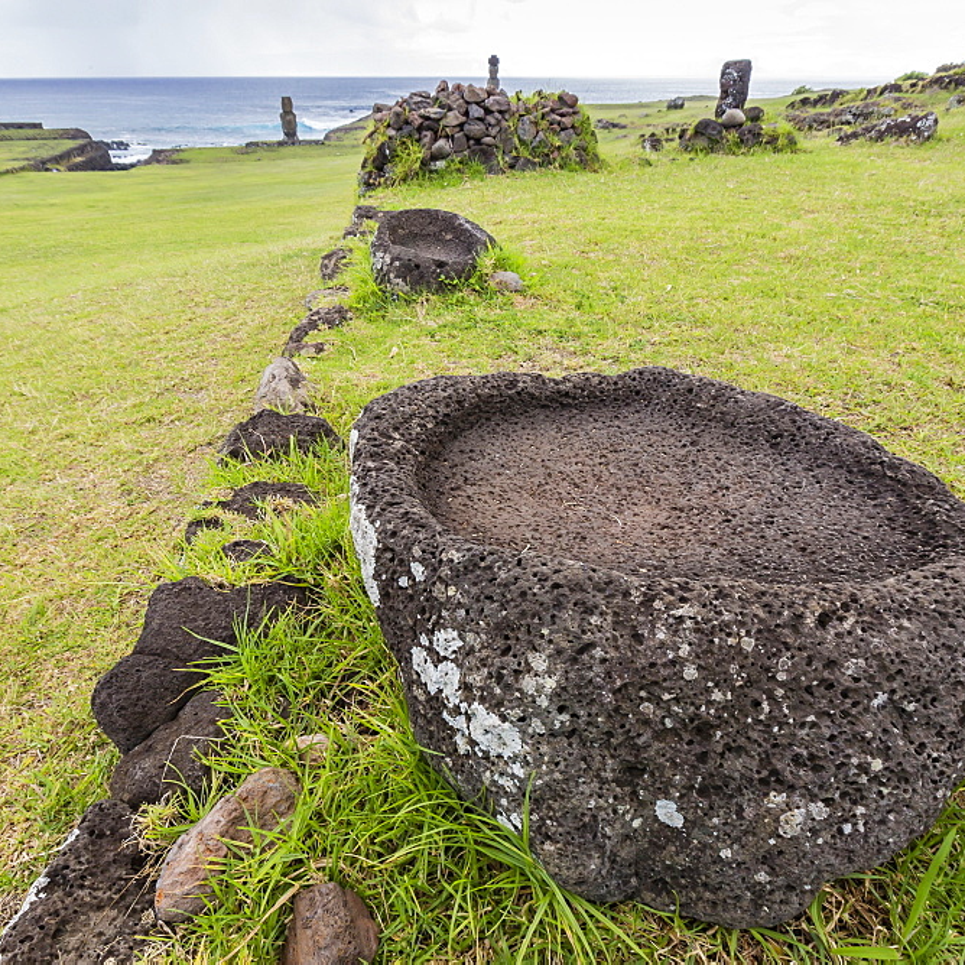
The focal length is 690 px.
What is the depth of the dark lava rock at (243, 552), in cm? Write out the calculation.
Endpoints: (224, 555), (266, 543)
True size ≈ 19.4 cm
Size in pixels = √((266 - 224)² + (555 - 543)²) = 44 px
Depth = focal length × true size / size in pixels = 690 × 19.4 / 44 = 304.2 cm
